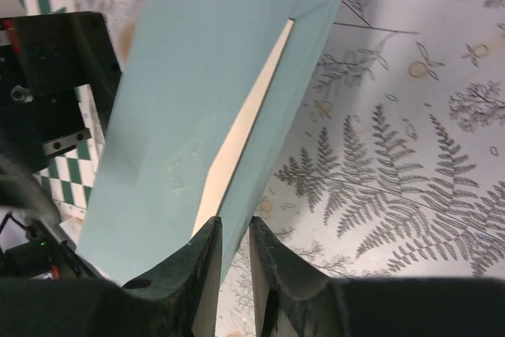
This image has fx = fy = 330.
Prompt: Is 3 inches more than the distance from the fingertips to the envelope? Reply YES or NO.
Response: NO

